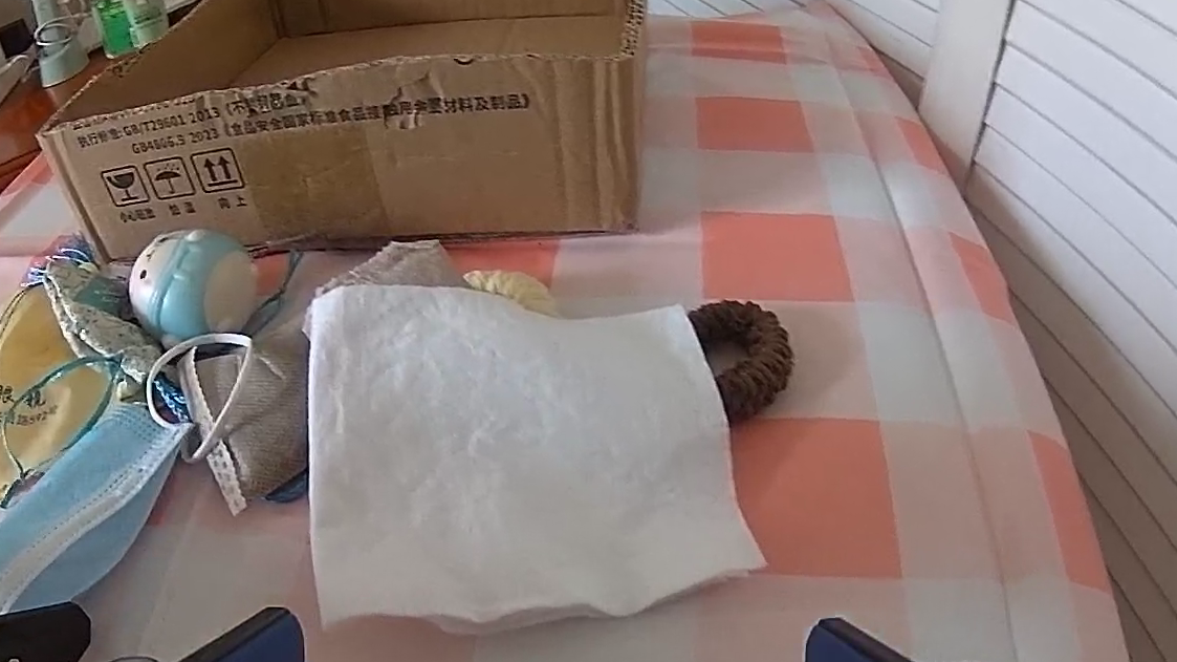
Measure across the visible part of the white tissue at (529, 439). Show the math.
Actual size ≈ 11.6 cm
Edge pixels: (307, 433), (730, 445)
Apparent size = sqrt((730 - 307)^2 + (445 - 433)^2) = 423 px
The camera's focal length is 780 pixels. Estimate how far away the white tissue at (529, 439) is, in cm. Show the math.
Depth = focal length * actual size / apparent size = 780 * 11.6 / 423 = 21.4 cm
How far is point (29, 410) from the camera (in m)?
0.25
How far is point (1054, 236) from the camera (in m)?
0.33
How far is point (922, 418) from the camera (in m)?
0.23
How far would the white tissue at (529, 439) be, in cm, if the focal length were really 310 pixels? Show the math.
Depth = focal length * actual size / apparent size = 310 * 11.6 / 423 = 8.5 cm
